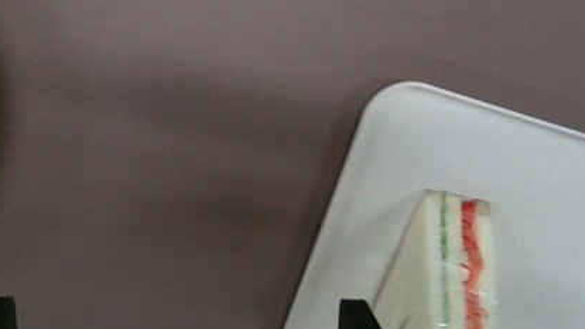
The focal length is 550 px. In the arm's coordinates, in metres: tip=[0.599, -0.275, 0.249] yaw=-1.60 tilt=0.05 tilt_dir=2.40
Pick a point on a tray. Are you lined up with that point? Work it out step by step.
Tray: pixel (558, 252)
Where the gripper would land: (214, 134)
Gap right in the picture ≈ 0.264 m
Gap up in the picture ≈ -0.094 m
Picture right, in the arm's axes = (cos(yaw), sin(yaw)) = (cos(-1.60), sin(-1.60)) = (-0.029, -1.000)
Picture up, in the arm's axes = (-sin(yaw), cos(yaw)) = (1.000, -0.029)
Move = gap right × picture right + gap up × picture up = 0.264 × (-0.029, -1.000) + (-0.094) × (1.000, -0.029) = (-0.102, -0.261) m
New position = tip + move = (0.599, -0.275) + (-0.102, -0.261) = (0.497, -0.536) m
Length of the move = √((-0.102)² + (-0.261)²) = 0.280 m
Lined up (within 0.02 m)? 0.280 ≥ 0.02, so no
